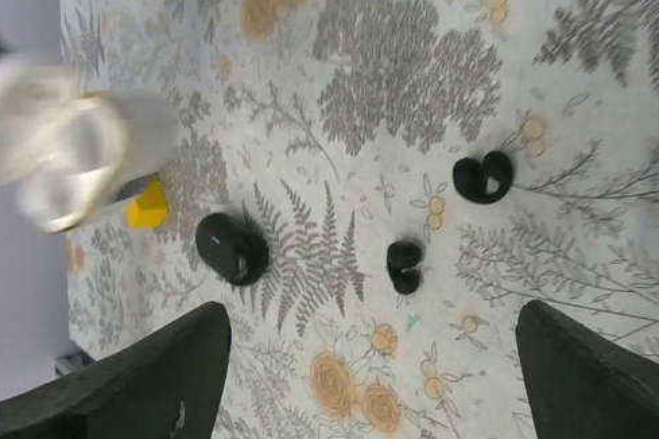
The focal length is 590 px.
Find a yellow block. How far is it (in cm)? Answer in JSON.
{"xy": [146, 212], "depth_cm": 46.8}
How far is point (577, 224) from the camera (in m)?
0.233
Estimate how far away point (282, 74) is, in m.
0.358
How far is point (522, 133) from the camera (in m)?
0.246
